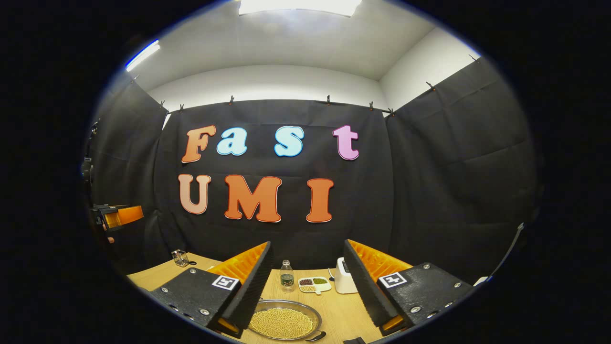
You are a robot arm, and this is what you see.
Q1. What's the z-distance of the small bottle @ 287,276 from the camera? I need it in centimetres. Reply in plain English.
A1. The small bottle @ 287,276 lies at roughly 49.4 cm from the camera.

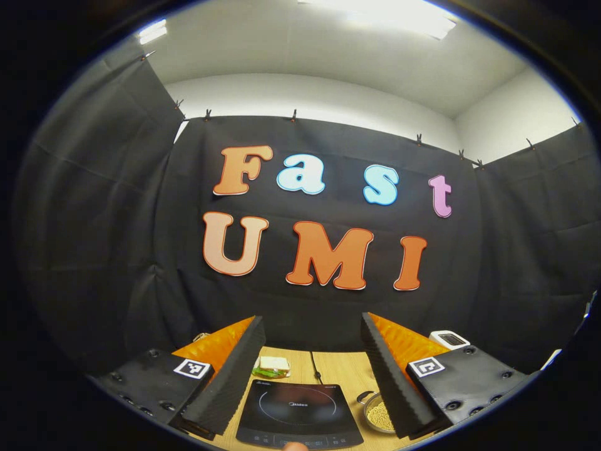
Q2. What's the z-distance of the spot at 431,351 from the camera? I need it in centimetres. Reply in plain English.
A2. The spot at 431,351 lies at roughly 6.9 cm from the camera.

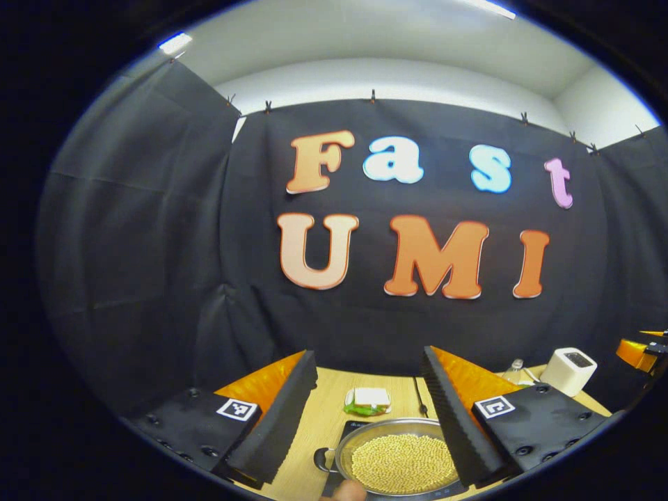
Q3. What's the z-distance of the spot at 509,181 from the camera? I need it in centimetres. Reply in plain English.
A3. The spot at 509,181 lies at roughly 57.6 cm from the camera.

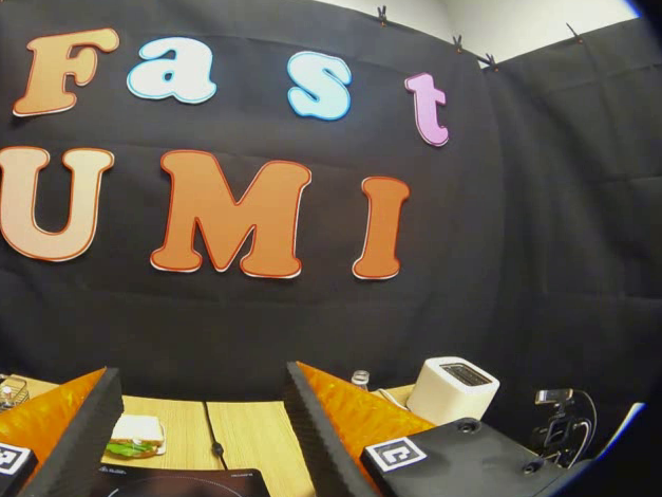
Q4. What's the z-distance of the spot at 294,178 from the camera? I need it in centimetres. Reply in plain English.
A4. The spot at 294,178 lies at roughly 77.1 cm from the camera.

